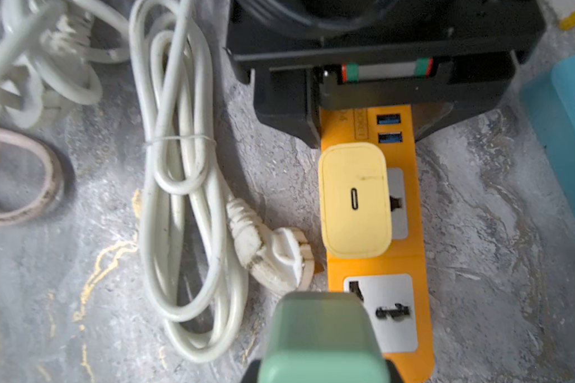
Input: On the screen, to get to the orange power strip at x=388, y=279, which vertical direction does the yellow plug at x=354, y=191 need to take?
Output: down
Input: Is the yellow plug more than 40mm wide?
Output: no
